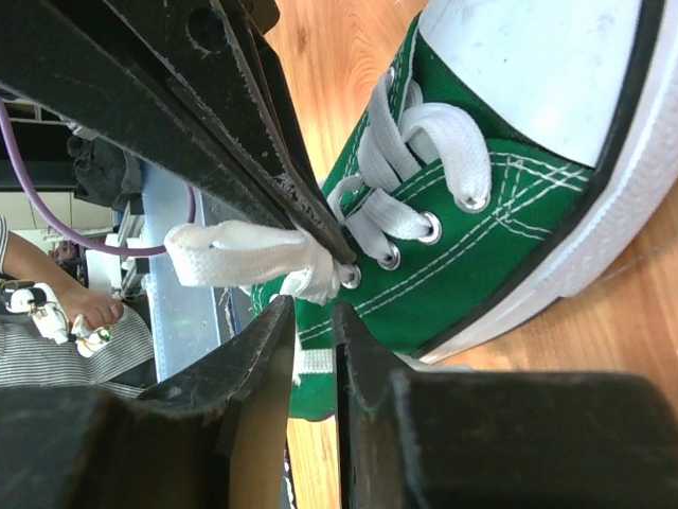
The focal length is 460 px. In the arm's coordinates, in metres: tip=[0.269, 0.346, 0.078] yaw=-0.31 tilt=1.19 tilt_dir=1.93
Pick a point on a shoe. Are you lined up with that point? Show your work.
Shoe: pixel (523, 140)
Where the gripper would land if it went straight down: (451, 290)
Error right in the picture ≈ 0.060 m
Error up in the picture ≈ 0.046 m
Picture right, in the arm's axes = (cos(yaw), sin(yaw)) = (cos(-0.31), sin(-0.31)) = (0.952, -0.305)
Picture up, in the arm's axes = (-sin(yaw), cos(yaw)) = (0.305, 0.952)
Move = error right × picture right + error up × picture up = 0.060 × (0.952, -0.305) + 0.046 × (0.305, 0.952) = (0.071, 0.025) m
Target = tip + move = (0.269, 0.346) + (0.071, 0.025) = (0.340, 0.371) m
Length of the move = √(0.071² + 0.025²) = 0.075 m
Lined up (within 0.02 m)? 0.075 ≥ 0.02, so no
